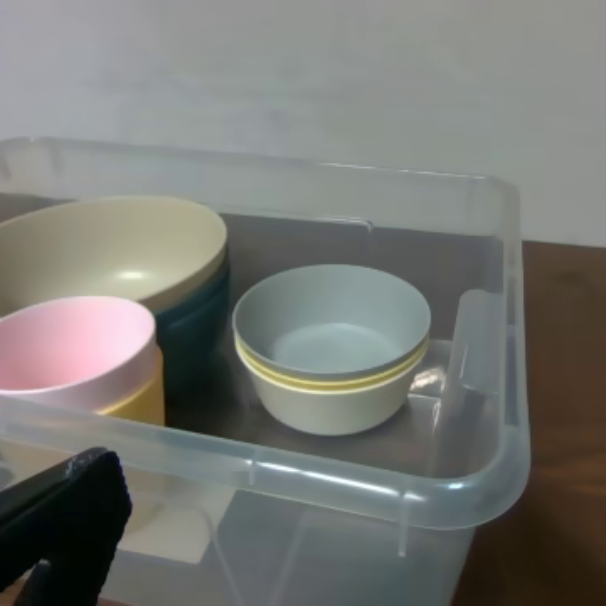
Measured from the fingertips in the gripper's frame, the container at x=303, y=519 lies 0.02 m left, 0.05 m down and 0.05 m forward.
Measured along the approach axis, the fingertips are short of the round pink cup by 0.15 m.
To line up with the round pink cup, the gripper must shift left.
